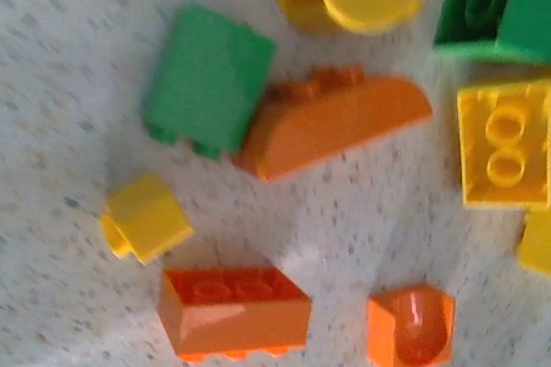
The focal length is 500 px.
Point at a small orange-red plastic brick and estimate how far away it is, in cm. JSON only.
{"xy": [233, 312], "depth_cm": 16.6}
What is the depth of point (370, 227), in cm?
21.1
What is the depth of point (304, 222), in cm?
20.1
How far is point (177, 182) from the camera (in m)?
0.18
